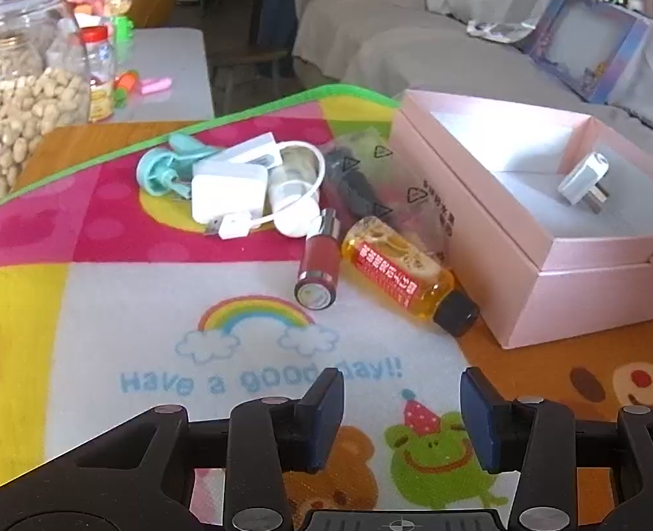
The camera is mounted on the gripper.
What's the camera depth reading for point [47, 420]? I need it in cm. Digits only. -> 17.1
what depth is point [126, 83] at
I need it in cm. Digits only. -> 78.5
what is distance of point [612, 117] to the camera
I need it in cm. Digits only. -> 93.2
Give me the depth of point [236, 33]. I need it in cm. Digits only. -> 268.5
